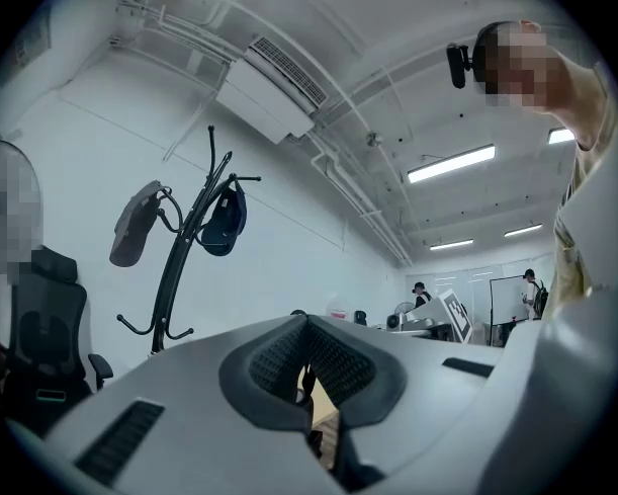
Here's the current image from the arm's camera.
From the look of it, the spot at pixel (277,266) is 5.3 ft from the camera.
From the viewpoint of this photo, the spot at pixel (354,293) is 8.9 ft away.
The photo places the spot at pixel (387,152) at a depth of 7.3 ft.
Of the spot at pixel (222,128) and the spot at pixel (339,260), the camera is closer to the spot at pixel (222,128).
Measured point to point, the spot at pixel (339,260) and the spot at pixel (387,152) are 6.9 ft apart.
